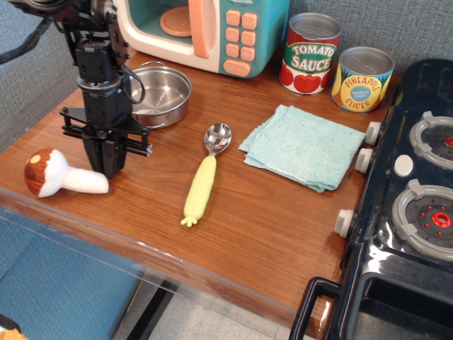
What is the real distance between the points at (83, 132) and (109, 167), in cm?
4.5
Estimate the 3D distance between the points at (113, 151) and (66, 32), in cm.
12.3
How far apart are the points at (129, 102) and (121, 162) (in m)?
0.068
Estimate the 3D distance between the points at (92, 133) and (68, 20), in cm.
13.5
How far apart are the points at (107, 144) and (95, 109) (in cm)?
3.7
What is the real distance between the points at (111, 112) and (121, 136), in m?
0.029
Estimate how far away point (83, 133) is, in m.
0.446
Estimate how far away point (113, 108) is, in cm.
42.7
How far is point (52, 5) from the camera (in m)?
0.291
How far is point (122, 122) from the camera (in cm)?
44.0
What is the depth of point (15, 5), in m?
0.311
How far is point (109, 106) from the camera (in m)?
0.419
